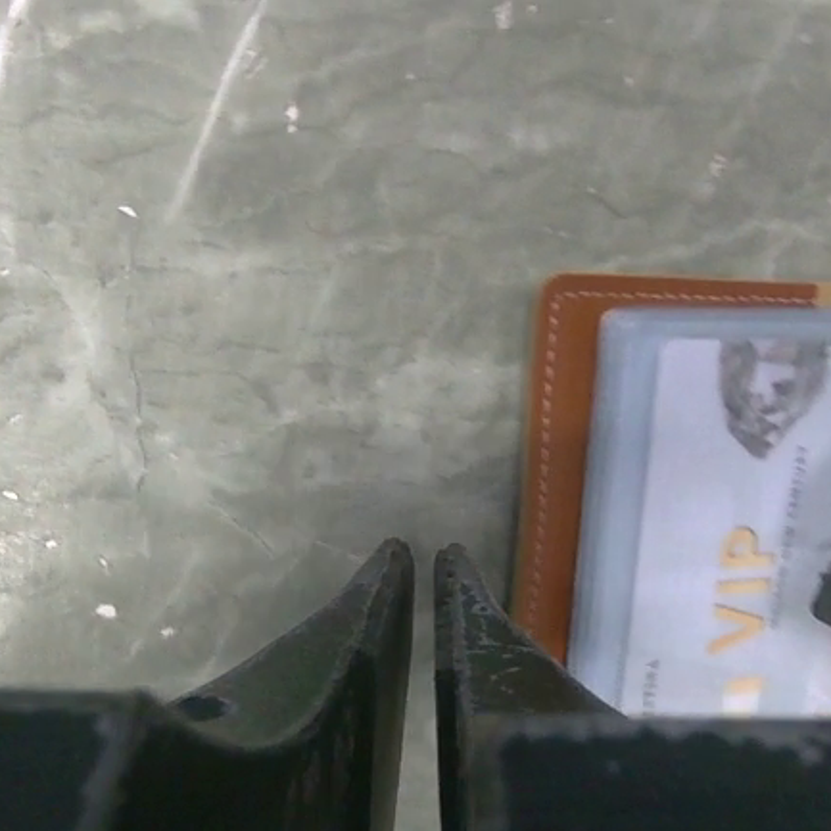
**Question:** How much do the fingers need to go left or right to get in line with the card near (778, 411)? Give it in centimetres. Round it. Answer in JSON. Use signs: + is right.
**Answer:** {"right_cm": 7}

